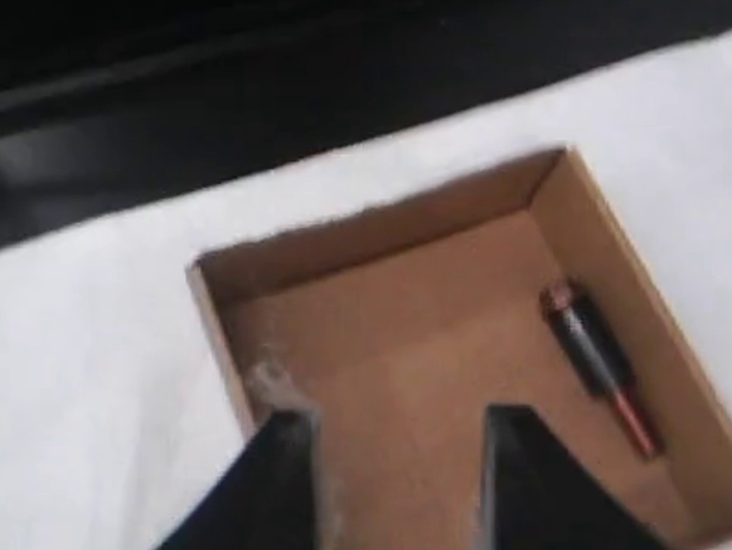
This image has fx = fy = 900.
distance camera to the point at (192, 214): 35 cm
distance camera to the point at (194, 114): 37 cm
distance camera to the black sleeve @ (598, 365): 33 cm
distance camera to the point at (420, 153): 37 cm
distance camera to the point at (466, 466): 33 cm
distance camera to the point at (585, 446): 33 cm
